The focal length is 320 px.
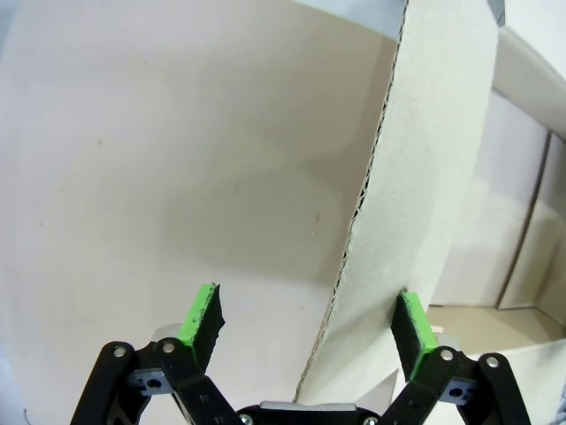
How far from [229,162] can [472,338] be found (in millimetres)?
276

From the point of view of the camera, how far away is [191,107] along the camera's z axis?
0.230m

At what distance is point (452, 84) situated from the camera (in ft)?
0.379

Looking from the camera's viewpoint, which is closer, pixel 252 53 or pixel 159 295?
pixel 252 53

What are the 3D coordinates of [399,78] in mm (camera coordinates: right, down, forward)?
(40, -48, 99)

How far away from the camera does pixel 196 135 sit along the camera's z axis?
237 mm

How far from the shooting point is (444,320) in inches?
11.24

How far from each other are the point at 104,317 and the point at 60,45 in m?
0.249

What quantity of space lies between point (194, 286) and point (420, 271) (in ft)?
0.647

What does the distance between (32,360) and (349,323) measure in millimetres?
368

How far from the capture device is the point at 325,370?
0.129 m

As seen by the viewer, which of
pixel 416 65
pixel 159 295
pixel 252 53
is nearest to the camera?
pixel 416 65

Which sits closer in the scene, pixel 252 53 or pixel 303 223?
pixel 252 53

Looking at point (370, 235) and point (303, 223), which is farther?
point (303, 223)

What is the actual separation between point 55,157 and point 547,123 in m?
0.510

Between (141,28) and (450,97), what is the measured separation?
0.733 feet

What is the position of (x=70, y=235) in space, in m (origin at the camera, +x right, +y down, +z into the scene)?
(-0.187, 0.016, 0.238)

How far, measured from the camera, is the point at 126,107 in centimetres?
22.0

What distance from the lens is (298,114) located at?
0.811 ft

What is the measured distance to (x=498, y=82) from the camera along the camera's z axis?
0.775 ft

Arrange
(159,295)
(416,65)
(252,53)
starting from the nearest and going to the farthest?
(416,65), (252,53), (159,295)

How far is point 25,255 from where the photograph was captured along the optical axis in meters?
0.233

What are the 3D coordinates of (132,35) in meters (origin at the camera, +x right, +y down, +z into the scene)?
(-0.119, -0.142, 0.204)
